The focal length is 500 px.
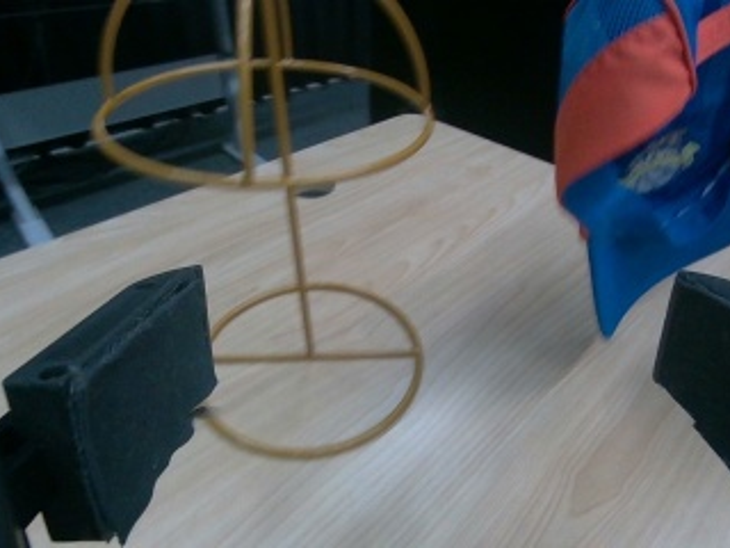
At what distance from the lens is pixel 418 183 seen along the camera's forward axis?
560 millimetres

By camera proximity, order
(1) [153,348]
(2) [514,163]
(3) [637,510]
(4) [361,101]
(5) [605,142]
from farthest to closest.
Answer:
(4) [361,101] → (2) [514,163] → (3) [637,510] → (5) [605,142] → (1) [153,348]

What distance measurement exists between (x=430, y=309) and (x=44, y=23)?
1.731m

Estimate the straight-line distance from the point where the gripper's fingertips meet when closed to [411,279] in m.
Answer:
0.314

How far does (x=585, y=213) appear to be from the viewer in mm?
217

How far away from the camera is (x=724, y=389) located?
7.7 centimetres

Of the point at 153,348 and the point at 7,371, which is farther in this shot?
the point at 7,371

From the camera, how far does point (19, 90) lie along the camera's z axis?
1465 mm

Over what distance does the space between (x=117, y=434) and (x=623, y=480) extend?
11.60 inches

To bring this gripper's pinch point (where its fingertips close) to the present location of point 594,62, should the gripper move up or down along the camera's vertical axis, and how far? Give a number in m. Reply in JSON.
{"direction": "up", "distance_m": 0.088}

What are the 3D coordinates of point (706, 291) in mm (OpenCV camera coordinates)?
(58, 3, 81)

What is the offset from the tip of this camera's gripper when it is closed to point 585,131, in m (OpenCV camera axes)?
(0.073, -0.064, 0.083)

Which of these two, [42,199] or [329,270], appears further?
[42,199]

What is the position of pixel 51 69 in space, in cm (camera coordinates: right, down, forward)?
(-99.7, -65.1, 160.3)

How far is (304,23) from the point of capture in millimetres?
2272

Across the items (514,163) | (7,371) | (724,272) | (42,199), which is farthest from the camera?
(42,199)

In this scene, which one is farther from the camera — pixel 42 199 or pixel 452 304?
pixel 42 199

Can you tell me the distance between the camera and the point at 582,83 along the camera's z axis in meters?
0.191

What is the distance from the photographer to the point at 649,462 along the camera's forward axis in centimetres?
28.5

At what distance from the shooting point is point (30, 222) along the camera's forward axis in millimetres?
1565

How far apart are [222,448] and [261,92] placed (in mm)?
2357

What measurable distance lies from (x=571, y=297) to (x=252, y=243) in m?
0.290

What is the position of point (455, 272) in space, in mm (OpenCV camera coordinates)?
(80, -1, 431)

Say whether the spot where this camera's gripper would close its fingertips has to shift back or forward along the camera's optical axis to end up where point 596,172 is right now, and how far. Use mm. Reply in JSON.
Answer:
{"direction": "forward", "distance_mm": 88}

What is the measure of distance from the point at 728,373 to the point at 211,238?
45.1 centimetres

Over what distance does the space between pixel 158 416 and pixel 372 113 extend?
170.8cm

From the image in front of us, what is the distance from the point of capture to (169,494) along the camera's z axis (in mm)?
278
